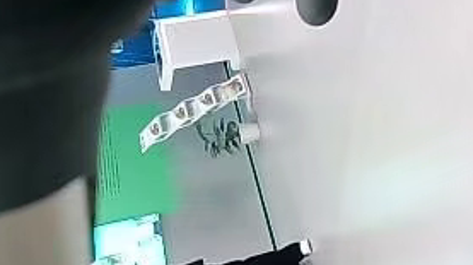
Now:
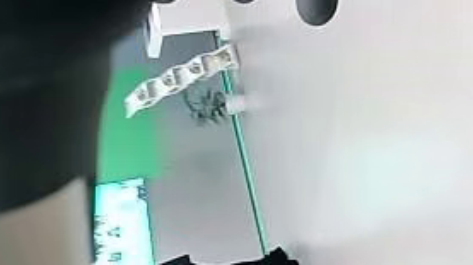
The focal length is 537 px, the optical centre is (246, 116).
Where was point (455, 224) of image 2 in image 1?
out of view
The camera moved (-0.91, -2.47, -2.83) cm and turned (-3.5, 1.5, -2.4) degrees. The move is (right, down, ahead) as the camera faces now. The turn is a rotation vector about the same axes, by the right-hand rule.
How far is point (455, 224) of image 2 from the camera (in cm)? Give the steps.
Match in image 1: out of view, so can't triangulate
Depth by eye ≈ 119.2 cm
